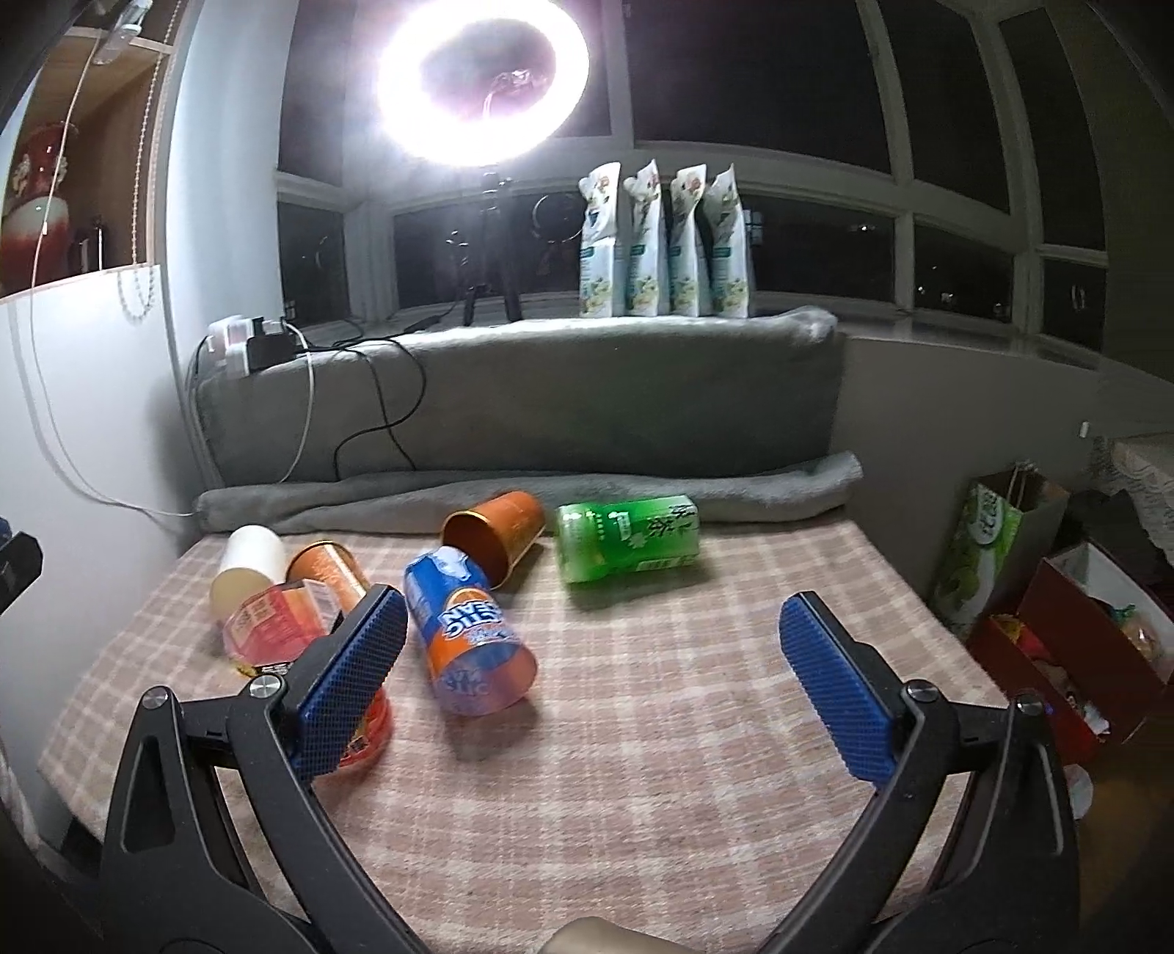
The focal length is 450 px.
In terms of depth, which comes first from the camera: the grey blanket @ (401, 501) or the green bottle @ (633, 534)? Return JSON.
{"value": "green bottle"}
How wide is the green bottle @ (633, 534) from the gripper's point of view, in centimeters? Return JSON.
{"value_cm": 5.8}
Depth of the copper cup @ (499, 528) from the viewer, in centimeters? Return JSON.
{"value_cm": 36.0}
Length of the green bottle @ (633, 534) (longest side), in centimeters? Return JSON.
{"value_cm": 11.9}
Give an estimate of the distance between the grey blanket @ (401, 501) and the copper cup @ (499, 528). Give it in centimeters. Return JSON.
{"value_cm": 16.0}
